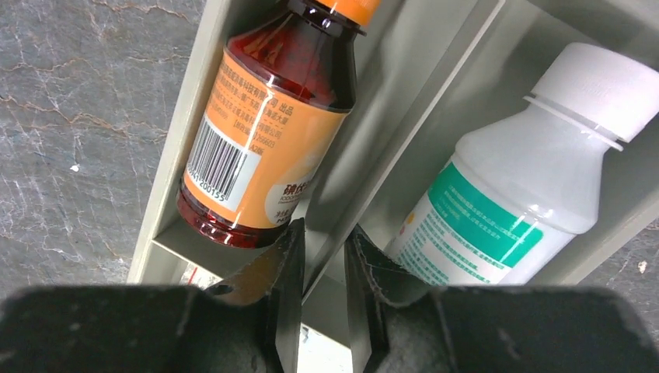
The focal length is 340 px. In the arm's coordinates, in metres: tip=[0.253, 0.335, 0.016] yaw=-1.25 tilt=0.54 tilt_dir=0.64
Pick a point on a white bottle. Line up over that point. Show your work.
White bottle: at (509, 202)
Going straight down, the gripper lands at: (327, 217)
Gap right in the picture ~ 0.060 m
Gap up in the picture ~ 0.033 m
Picture right, in the arm's axes = (cos(yaw), sin(yaw)) = (cos(-1.25), sin(-1.25)) = (0.315, -0.949)
Picture up, in the arm's axes = (-sin(yaw), cos(yaw)) = (0.949, 0.315)
Move = gap right * picture right + gap up * picture up = 0.060 * (0.315, -0.949) + 0.033 * (0.949, 0.315) = (0.050, -0.047) m
Target = tip + move = (0.253, 0.335) + (0.050, -0.047) = (0.303, 0.288) m
Length of the move = sqrt(0.050**2 + (-0.047)**2) = 0.069 m
Already lined up (within 0.02 m)? 0.069 >= 0.02, so no
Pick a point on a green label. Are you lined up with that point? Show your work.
Green label: at (493, 229)
Going straight down, the gripper lands at: (327, 217)
Gap right in the picture ~ 0.057 m
Gap up in the picture ~ 0.024 m (measured parallel to the ground, though from here the point appears below the landing spot)
Picture right, in the arm's axes = (cos(yaw), sin(yaw)) = (cos(-1.25), sin(-1.25)) = (0.315, -0.949)
Picture up, in the arm's axes = (-sin(yaw), cos(yaw)) = (0.949, 0.315)
Move = gap right * picture right + gap up * picture up = 0.057 * (0.315, -0.949) + 0.024 * (0.949, 0.315) = (0.041, -0.047) m
Target = tip + move = (0.253, 0.335) + (0.041, -0.047) = (0.294, 0.288) m
Length of the move = sqrt(0.041**2 + (-0.047)**2) = 0.062 m
Lined up (within 0.02 m)? 0.062 >= 0.02, so no
